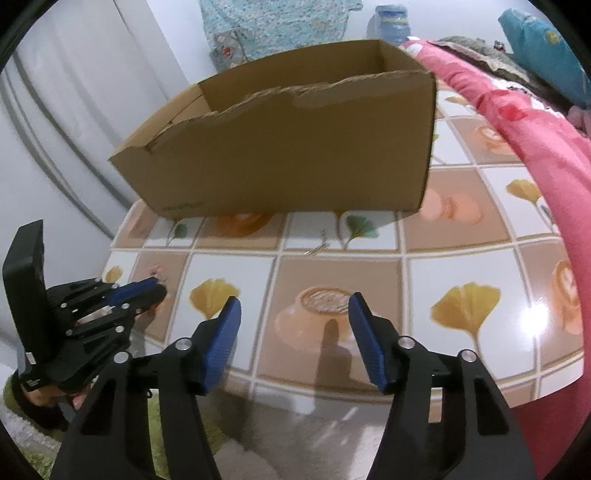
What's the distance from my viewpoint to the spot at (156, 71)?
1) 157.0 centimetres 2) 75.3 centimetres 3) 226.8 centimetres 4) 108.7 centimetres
4
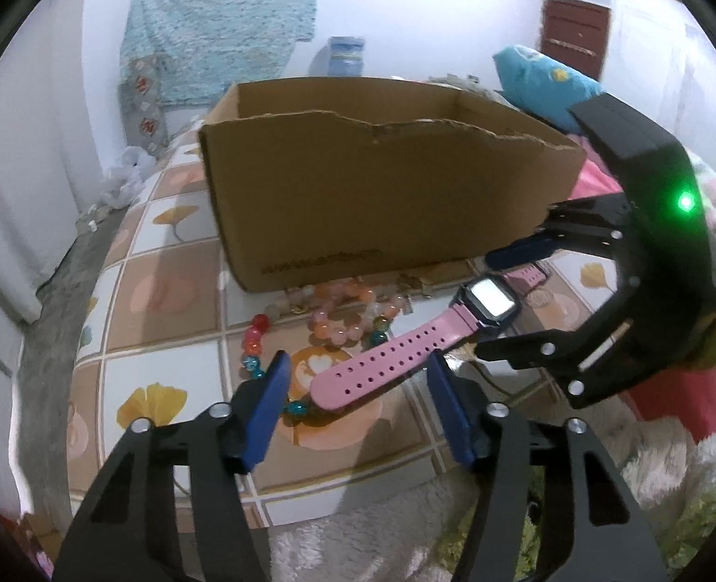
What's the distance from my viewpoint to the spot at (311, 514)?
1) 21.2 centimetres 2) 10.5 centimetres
2
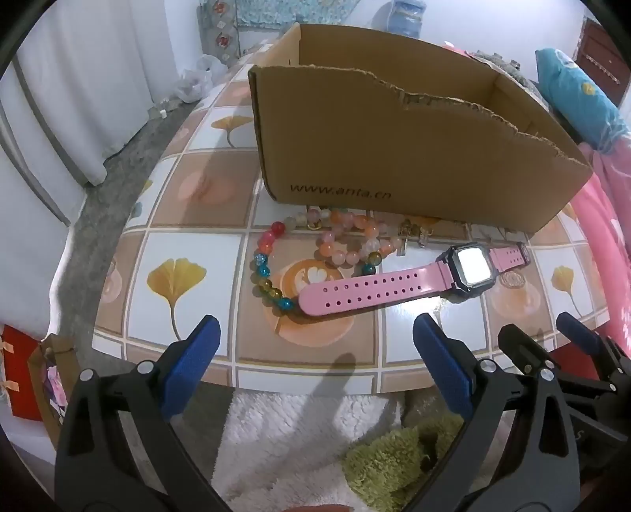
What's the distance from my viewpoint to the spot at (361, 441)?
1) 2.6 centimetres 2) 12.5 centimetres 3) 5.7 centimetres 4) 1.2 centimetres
2
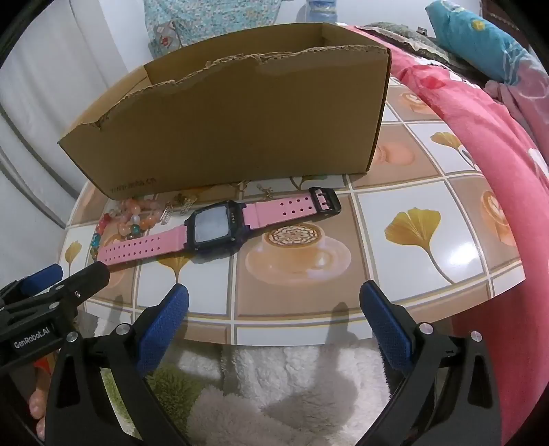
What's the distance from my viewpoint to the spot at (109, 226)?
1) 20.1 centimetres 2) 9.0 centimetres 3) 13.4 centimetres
1
